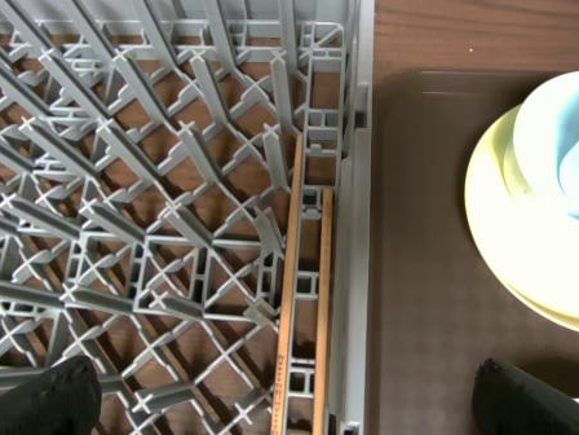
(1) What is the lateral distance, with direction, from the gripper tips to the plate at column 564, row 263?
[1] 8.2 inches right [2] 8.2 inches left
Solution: [1] 8.2 inches right
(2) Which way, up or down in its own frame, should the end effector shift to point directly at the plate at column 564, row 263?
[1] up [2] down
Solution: [2] down
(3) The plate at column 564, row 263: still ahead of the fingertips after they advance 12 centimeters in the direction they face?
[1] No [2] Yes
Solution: [2] Yes
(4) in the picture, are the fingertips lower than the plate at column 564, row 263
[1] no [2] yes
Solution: [2] yes
